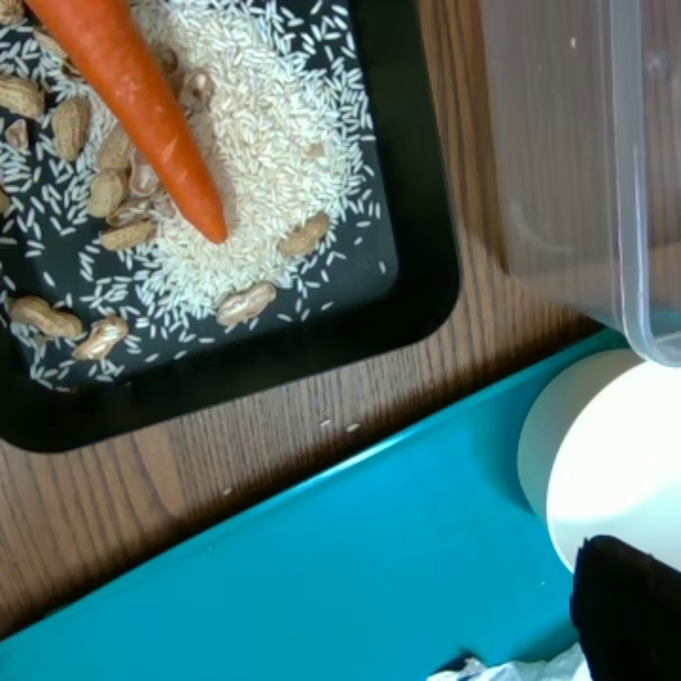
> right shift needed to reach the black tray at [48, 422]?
Nope.
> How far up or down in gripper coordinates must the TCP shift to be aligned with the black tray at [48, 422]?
Down 6.3 cm.
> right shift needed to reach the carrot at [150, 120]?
Nope.
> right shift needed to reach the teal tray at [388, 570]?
Yep.
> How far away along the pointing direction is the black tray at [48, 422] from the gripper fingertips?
Roughly 13.2 cm.
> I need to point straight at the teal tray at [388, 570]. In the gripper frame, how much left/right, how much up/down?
Right 5.4 cm; down 17.2 cm.
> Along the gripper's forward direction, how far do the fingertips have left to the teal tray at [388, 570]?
Roughly 16.0 cm.
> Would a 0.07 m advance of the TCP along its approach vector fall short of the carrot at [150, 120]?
Yep.
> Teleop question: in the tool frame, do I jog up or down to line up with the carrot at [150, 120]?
Up.
